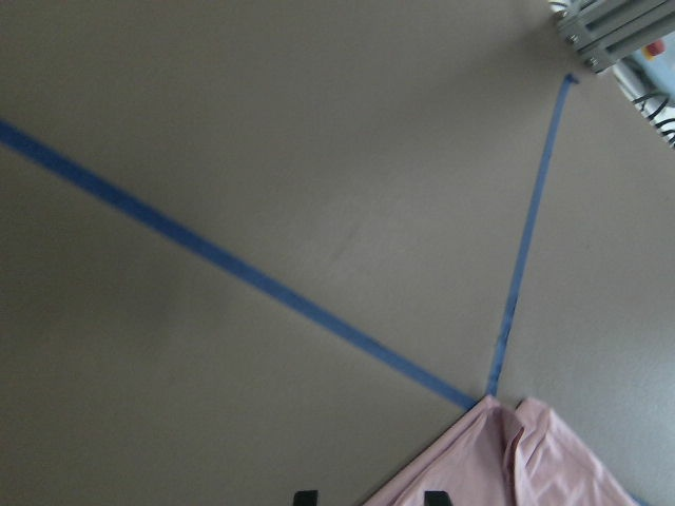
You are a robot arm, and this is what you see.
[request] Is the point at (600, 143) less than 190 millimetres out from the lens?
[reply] No
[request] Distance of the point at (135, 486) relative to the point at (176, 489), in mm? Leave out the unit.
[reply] 18
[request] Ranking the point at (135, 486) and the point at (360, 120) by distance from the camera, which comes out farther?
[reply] point at (360, 120)
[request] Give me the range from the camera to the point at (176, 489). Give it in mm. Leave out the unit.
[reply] 225
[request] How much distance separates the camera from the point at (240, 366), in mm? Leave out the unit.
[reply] 252
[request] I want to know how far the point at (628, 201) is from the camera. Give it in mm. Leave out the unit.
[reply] 487
